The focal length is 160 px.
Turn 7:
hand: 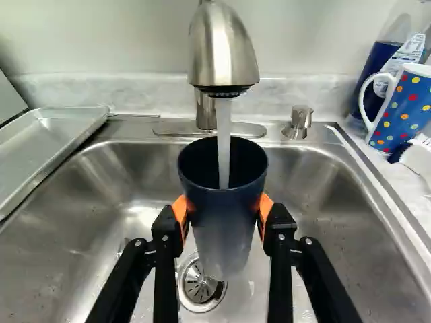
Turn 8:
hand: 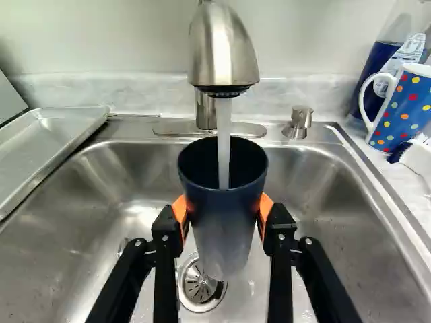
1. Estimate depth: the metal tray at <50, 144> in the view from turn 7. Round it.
35 centimetres
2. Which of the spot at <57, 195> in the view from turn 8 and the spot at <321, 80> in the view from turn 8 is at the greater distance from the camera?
the spot at <321, 80> in the view from turn 8
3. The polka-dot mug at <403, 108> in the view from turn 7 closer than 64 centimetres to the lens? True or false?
true
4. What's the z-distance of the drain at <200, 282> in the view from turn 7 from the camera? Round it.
35 centimetres
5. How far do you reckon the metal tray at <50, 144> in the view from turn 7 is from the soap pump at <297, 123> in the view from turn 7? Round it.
54 centimetres
